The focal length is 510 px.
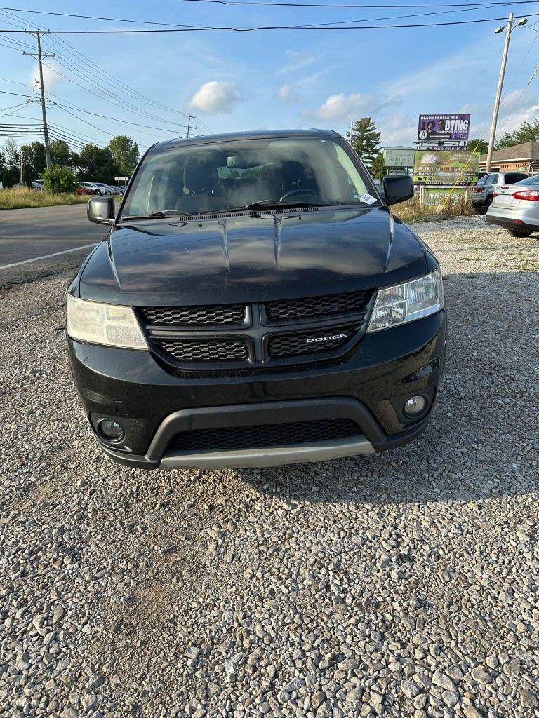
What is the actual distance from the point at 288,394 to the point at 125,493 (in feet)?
3.35

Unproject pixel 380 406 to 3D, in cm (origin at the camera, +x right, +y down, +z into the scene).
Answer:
(44, 19, 203)

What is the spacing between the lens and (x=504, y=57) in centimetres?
2873

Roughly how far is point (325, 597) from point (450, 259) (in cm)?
741

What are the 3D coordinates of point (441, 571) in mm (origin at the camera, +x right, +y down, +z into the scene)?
(639, 787, 1873)

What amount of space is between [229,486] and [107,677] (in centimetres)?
102

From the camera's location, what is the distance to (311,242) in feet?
7.40

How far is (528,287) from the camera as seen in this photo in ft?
20.0

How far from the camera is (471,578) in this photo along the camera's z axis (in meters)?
1.83

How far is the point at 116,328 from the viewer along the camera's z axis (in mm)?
2029

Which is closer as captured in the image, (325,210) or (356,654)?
(356,654)

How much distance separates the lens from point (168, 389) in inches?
76.2

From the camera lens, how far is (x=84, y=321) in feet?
6.95

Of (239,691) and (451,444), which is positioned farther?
(451,444)

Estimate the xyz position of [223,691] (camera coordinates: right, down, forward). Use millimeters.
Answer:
(-134, 967, 1471)

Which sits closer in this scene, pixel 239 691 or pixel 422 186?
pixel 239 691

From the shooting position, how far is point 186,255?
7.27 feet

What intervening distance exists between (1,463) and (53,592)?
1047 mm

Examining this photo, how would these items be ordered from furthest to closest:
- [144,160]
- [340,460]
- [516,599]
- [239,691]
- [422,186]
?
[422,186] > [144,160] > [340,460] > [516,599] > [239,691]

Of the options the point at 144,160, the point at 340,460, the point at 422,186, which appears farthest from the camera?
the point at 422,186

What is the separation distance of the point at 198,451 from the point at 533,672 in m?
1.32

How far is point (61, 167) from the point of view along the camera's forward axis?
3909 cm

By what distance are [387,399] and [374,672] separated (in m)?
0.94
